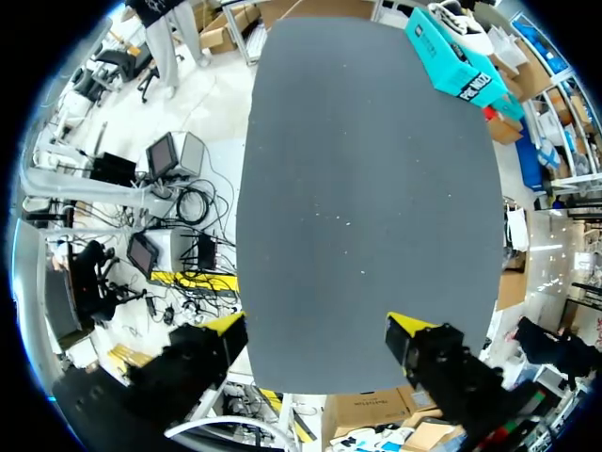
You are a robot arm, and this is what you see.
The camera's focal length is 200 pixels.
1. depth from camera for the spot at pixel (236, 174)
The spot at pixel (236, 174) sits about 103.0 cm away.
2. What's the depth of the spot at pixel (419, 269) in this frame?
That's 37.3 cm.
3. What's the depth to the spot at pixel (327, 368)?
The spot at pixel (327, 368) sits about 38.3 cm away.
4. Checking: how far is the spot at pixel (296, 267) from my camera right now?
I'd say 37.4 cm.
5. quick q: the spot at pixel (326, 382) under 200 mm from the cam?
No.
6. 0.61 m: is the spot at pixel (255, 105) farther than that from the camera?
No.
